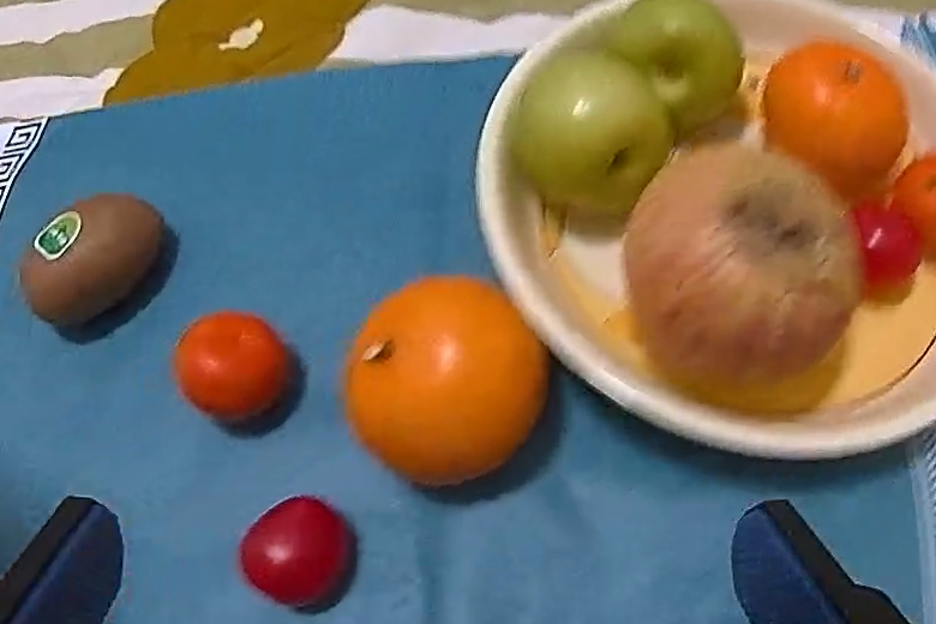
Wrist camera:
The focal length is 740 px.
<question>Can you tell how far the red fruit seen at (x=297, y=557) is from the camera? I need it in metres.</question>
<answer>0.203 metres</answer>
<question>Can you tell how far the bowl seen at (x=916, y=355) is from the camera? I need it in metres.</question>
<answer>0.209 metres</answer>
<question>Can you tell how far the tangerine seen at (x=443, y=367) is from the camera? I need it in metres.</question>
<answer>0.194 metres</answer>
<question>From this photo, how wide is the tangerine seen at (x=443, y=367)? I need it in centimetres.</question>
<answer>5.6 centimetres</answer>
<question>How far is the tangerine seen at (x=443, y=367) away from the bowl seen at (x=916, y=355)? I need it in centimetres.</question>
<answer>16.3 centimetres</answer>
